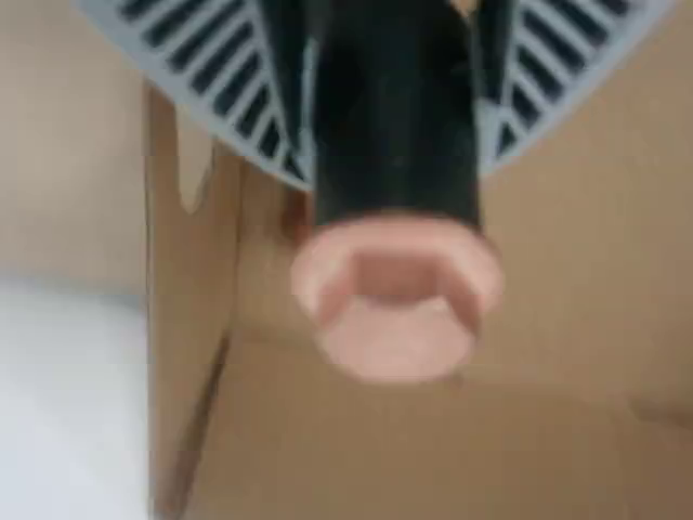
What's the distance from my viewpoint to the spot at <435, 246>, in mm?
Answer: 93 millimetres
